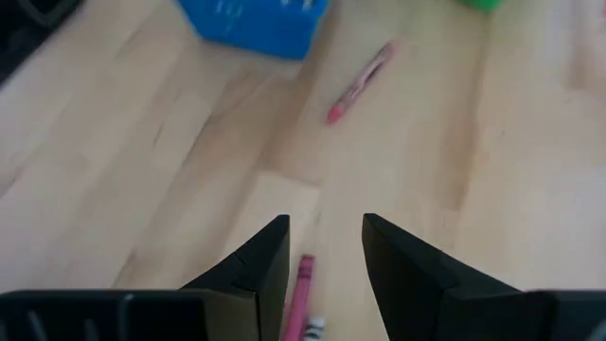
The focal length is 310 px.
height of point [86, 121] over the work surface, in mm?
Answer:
0
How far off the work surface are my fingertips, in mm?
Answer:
83
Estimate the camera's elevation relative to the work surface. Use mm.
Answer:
190
